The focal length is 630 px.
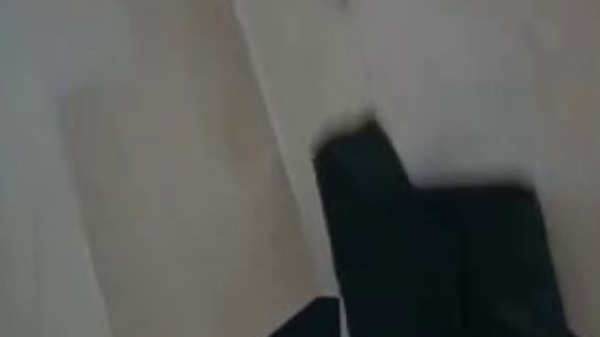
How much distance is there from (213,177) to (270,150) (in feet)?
0.08

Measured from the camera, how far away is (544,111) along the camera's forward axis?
18.6 cm

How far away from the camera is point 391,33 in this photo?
0.21 meters

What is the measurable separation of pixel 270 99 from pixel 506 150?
8.4cm

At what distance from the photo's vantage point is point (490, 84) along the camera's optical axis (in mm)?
193

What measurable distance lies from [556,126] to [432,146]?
0.04 m

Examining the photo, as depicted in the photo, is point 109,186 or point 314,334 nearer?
point 314,334

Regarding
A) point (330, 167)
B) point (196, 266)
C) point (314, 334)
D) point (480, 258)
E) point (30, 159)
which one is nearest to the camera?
point (314, 334)

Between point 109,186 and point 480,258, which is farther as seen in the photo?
point 109,186

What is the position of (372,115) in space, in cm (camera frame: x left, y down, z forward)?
(-2.4, -1.7, 20.8)

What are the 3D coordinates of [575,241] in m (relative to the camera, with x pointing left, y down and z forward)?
(-0.081, 0.021, 0.178)

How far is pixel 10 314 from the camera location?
265 millimetres

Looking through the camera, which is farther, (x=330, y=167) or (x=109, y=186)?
(x=109, y=186)

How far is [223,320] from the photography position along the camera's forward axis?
0.22 metres

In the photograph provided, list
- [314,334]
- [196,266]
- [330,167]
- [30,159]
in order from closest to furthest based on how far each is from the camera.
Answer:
[314,334] → [330,167] → [196,266] → [30,159]

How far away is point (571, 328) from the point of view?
0.575 feet

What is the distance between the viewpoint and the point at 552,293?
17.5 centimetres

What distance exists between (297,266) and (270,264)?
1.0cm

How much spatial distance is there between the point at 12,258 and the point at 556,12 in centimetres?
22.9

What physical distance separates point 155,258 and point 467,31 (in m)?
0.14

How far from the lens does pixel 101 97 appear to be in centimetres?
25.7

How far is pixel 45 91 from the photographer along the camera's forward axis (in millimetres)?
269

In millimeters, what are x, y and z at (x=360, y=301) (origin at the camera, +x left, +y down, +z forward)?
(-18, 38, 177)
